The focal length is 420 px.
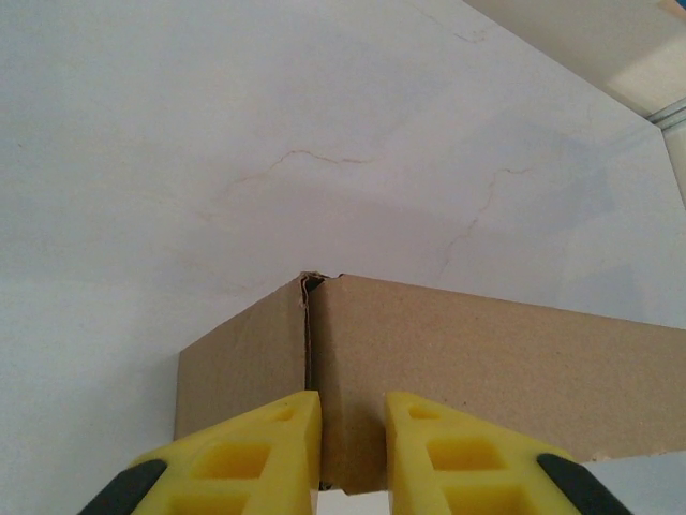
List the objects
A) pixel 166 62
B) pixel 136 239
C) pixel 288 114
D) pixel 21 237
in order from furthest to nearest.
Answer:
pixel 288 114
pixel 166 62
pixel 136 239
pixel 21 237

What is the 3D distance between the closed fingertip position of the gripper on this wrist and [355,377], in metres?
0.008

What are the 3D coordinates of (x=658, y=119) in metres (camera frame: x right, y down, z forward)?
(0.567, -0.247, 0.751)

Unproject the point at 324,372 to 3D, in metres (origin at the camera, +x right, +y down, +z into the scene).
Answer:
(-0.005, 0.027, 0.099)

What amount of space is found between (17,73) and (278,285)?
18.9 centimetres

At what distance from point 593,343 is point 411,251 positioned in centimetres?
19.5

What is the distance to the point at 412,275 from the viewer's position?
338 millimetres

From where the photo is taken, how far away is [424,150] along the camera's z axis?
39.1 cm

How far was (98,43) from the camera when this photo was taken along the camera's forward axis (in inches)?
10.26

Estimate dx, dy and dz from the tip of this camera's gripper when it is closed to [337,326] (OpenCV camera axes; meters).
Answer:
(-0.003, -0.018, 0.008)

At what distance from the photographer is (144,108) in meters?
0.264

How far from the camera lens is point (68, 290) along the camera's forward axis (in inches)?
8.42

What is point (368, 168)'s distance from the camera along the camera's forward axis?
1.138ft

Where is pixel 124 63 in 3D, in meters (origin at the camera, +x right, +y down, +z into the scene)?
(-0.139, -0.123, 0.266)

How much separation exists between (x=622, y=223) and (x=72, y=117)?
0.618 metres

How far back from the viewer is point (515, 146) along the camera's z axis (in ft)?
1.560

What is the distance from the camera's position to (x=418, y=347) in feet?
0.367

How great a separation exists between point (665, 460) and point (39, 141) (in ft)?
2.025

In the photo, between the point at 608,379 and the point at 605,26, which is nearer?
the point at 608,379

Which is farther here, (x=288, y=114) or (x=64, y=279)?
(x=288, y=114)

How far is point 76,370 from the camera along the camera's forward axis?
20.6cm

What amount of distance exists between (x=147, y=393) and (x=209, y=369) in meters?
0.069

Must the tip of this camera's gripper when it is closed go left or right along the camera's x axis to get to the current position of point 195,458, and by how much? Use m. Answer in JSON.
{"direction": "left", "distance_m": 0.025}

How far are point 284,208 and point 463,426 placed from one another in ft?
0.782

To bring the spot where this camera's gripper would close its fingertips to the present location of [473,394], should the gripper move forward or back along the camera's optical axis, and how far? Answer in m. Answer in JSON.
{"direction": "forward", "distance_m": 0.021}

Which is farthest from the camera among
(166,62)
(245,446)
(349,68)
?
(349,68)

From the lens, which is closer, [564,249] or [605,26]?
[564,249]
